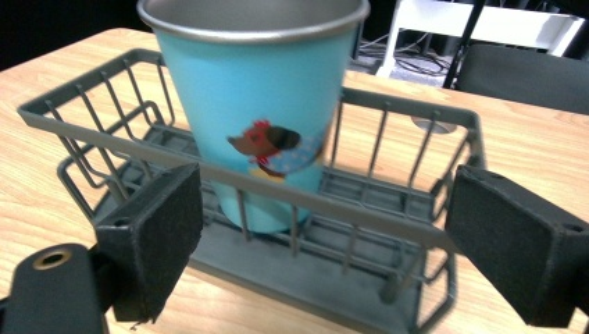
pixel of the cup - (260, 112)
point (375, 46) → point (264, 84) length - 2176 mm
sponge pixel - Can't see any sponge
